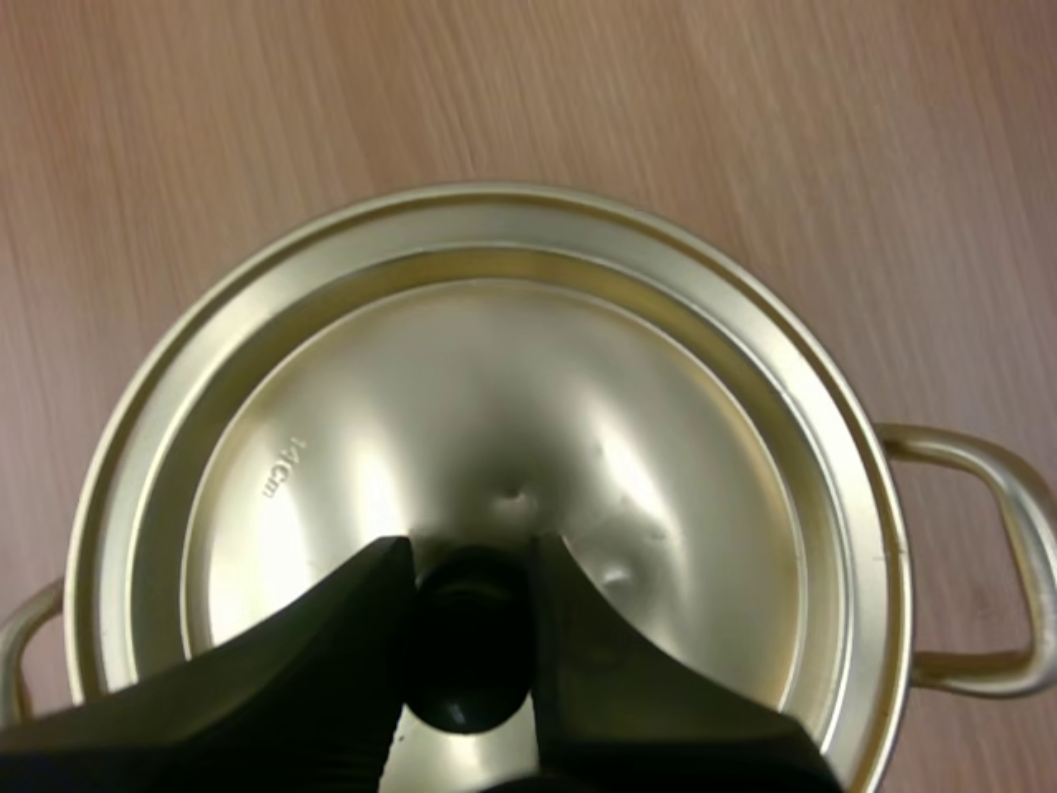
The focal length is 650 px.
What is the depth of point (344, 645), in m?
0.085
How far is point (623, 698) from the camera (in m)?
0.062
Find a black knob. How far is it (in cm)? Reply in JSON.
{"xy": [469, 651], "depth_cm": 11.2}
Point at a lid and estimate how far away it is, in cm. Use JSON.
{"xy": [496, 428], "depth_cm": 14.4}
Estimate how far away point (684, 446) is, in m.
0.141
